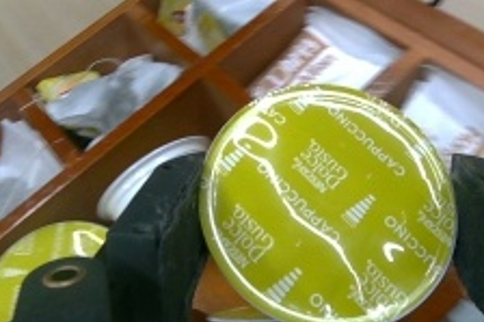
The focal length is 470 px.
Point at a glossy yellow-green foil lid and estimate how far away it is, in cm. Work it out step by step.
Pixel: (329, 206)
Edge pixels: (202, 208), (454, 208)
Size in pixels = 454 − 202 = 252 px
Physical size ≈ 4.7 cm
Depth = focal length × physical size ÷ size in pixels = 470 × 4.7 ÷ 252 = 8.8 cm
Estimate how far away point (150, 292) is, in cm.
6.7
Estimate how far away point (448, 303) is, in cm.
13.2
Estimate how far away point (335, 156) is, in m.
0.086
